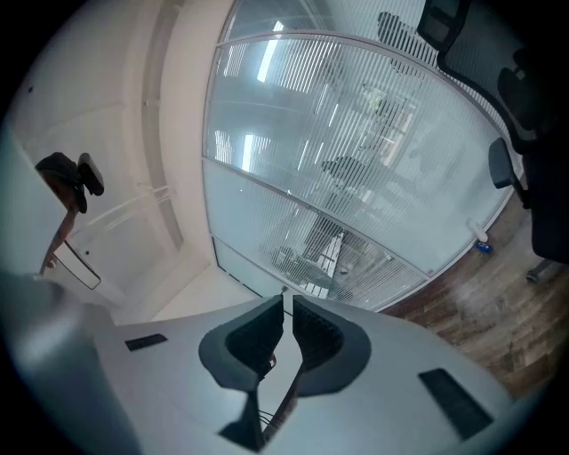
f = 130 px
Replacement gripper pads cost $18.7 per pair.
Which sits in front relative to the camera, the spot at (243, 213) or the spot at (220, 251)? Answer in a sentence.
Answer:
Of the spot at (220, 251) and the spot at (243, 213), the one nearer the lens is the spot at (243, 213).
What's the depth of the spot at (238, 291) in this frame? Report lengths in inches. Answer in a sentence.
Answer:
Looking through the camera, the spot at (238, 291) is about 82.9 inches away.
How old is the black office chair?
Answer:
Can't tell from the photo.
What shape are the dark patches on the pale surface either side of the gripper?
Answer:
They are roughly rectangular strips.
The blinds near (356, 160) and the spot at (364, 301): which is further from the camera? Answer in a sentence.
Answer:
Of the blinds near (356, 160) and the spot at (364, 301), the more distant from the viewpoint is the spot at (364, 301).
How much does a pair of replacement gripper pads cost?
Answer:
$18.7
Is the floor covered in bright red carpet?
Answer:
No, it looks like brown wood.
